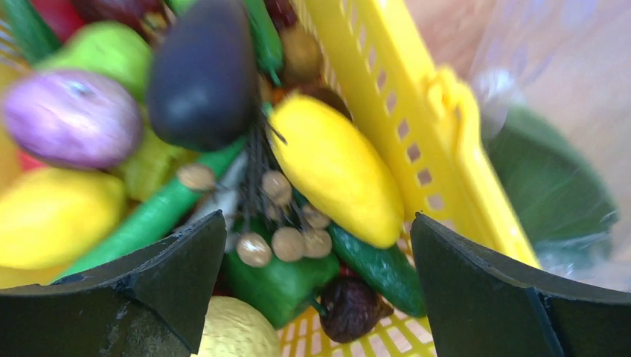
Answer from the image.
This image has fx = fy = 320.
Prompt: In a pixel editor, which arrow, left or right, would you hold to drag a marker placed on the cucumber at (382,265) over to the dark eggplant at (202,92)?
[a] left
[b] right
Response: a

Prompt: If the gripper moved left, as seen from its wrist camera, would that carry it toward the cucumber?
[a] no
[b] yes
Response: a

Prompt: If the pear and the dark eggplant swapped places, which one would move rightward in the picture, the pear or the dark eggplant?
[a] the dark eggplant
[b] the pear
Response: b

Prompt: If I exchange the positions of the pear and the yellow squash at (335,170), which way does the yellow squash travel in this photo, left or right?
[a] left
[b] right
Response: a

